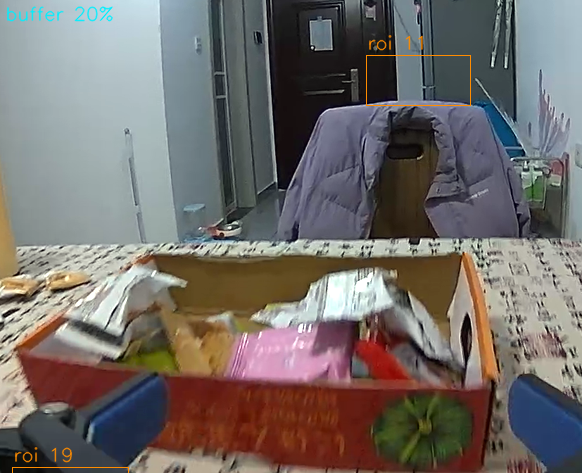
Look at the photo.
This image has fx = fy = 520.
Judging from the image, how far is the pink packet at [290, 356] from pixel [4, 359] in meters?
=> 0.34 metres
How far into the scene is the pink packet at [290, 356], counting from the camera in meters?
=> 0.32 metres
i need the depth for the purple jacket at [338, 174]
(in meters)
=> 1.30 metres
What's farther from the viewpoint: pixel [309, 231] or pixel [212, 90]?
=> pixel [212, 90]
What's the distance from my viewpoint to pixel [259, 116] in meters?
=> 4.67 metres
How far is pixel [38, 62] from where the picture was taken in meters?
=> 2.90 metres
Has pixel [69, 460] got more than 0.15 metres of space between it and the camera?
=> nope
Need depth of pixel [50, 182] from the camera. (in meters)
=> 3.10 metres
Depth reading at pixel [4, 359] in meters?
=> 0.48 metres
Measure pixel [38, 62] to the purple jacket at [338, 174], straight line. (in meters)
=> 2.53 metres
